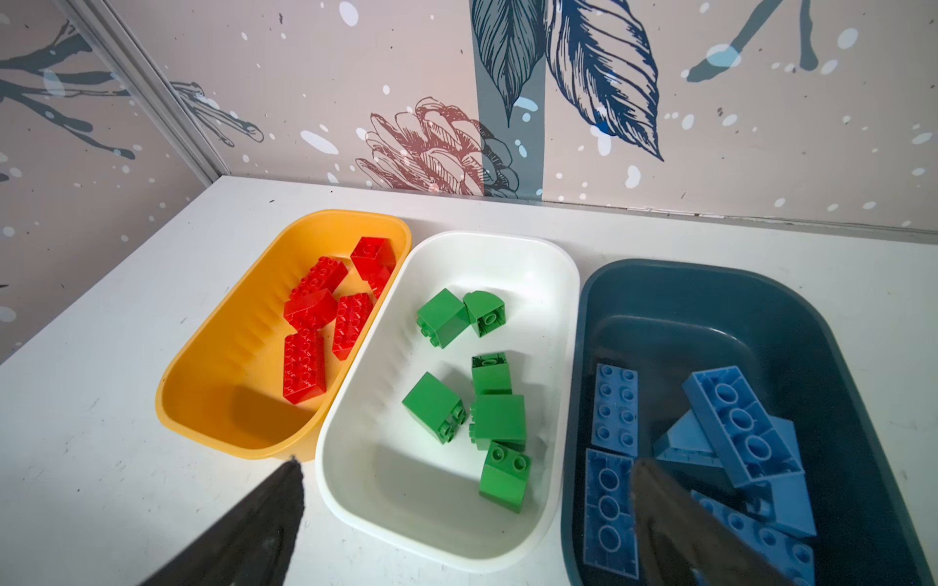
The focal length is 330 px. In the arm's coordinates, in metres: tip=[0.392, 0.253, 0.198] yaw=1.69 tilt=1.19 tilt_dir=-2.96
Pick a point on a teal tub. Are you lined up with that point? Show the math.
Teal tub: pixel (711, 304)
Where the gripper would land if lowered vertically: (503, 545)
Gap right in the picture ≈ 0.193 m
Gap up in the picture ≈ 0.150 m
Picture right, in the arm's axes = (cos(yaw), sin(yaw)) = (cos(1.69), sin(1.69)) = (-0.119, 0.993)
Picture up, in the arm's axes = (-sin(yaw), cos(yaw)) = (-0.993, -0.119)
Move = gap right × picture right + gap up × picture up = 0.193 × (-0.119, 0.993) + 0.150 × (-0.993, -0.119) = (-0.172, 0.174) m
New position = tip + move = (0.392, 0.253) + (-0.172, 0.174) = (0.220, 0.427) m
Length of the move = √((-0.172)² + 0.174²) = 0.245 m
Lined up (within 0.02 m)? 0.245 ≥ 0.02, so no
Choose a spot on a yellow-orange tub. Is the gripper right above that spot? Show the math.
Yellow-orange tub: pixel (228, 385)
Where the gripper would land if lowered vertically: (503, 545)
Gap right in the picture ≈ -0.264 m
Gap up in the picture ≈ 0.125 m
Picture right, in the arm's axes = (cos(yaw), sin(yaw)) = (cos(1.69), sin(1.69)) = (-0.119, 0.993)
Picture up, in the arm's axes = (-sin(yaw), cos(yaw)) = (-0.993, -0.119)
Move = gap right × picture right + gap up × picture up = -0.264 × (-0.119, 0.993) + 0.125 × (-0.993, -0.119) = (-0.093, -0.277) m
New position = tip + move = (0.392, 0.253) + (-0.093, -0.277) = (0.299, -0.024) m
Length of the move = √((-0.093)² + (-0.277)²) = 0.292 m
Lined up (within 0.02 m)? 0.292 ≥ 0.02, so no
